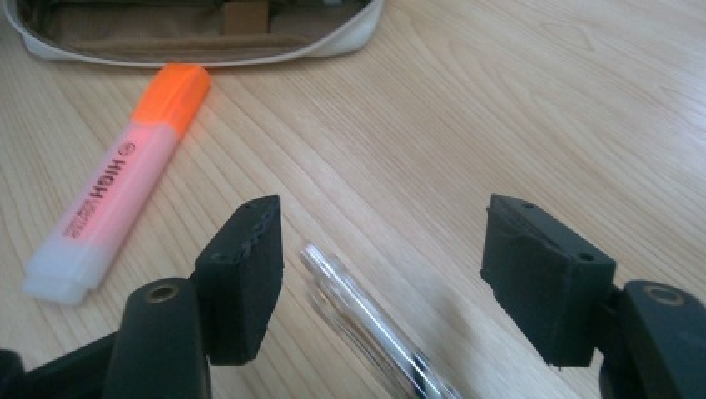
I'd like the real length of the highlighter, please.
[A] 5.7 centimetres
[B] 11.8 centimetres
[C] 2.7 centimetres
[D] 24.8 centimetres
[B]

Planning a pinch grasp: is the highlighter narrower than the 1 centimetre finger gap?
[A] No
[B] Yes
[A]

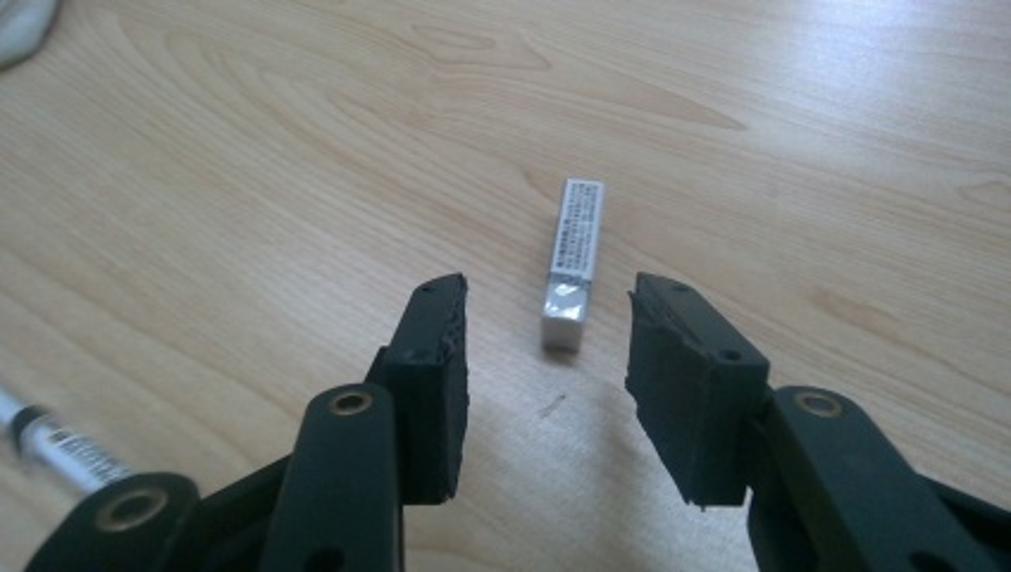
I'd like the real length of the small eraser seen at (x=573, y=256), please.
[A] 1.2 centimetres
[B] 2.3 centimetres
[C] 4.6 centimetres
[D] 9.1 centimetres
[C]

